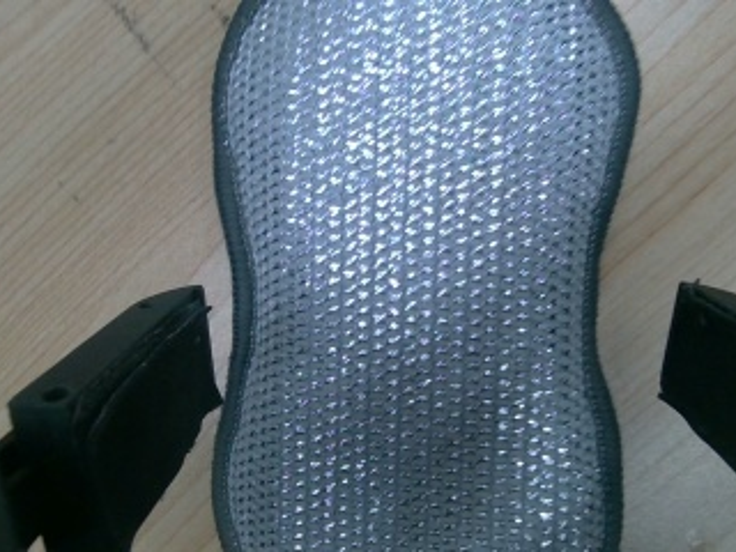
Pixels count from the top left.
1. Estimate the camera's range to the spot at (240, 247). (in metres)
0.108 meters
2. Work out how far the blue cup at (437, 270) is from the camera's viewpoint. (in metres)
Blue cup not found
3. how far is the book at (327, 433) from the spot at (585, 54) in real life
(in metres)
Not in frame
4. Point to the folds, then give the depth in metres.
No folds in this image
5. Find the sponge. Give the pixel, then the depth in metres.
(419, 231), 0.102 meters
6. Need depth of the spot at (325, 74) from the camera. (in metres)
0.102 meters
